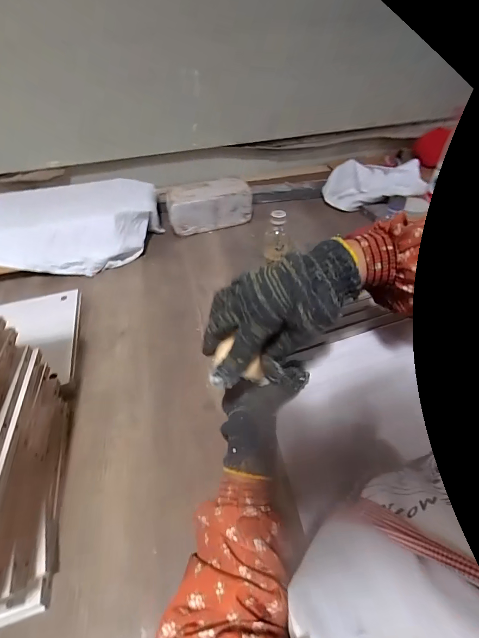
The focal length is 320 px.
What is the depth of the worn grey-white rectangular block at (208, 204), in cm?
92.8
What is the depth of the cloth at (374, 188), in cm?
94.5
